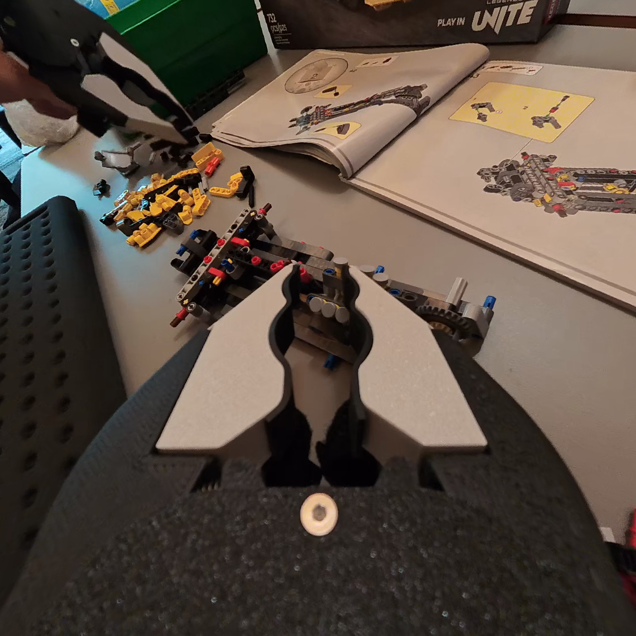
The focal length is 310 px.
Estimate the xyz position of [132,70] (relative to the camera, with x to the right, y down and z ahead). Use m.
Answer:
(-0.188, -0.254, 0.305)

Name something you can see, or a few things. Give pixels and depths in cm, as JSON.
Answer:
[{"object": "green bin", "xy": [195, 26], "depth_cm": 40.5}, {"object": "open instruction booklet", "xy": [415, 170], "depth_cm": 23.4}]

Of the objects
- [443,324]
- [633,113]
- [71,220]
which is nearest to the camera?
[443,324]

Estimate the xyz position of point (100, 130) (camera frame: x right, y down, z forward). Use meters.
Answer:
(-0.228, -0.199, 0.320)

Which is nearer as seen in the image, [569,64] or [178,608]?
[178,608]

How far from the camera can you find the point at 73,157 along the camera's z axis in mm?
498

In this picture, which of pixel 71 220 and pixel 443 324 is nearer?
pixel 443 324

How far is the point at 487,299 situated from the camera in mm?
162

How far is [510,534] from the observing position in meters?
0.049

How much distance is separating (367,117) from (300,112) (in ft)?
0.402

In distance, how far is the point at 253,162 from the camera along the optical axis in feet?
1.054

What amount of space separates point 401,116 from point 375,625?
30.3 cm

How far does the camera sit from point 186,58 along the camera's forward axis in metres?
0.425

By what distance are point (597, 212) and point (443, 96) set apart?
0.179 metres

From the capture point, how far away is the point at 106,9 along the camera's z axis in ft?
2.766

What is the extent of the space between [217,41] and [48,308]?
0.437m

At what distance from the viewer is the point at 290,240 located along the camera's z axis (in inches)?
8.89

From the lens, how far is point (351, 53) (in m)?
0.384
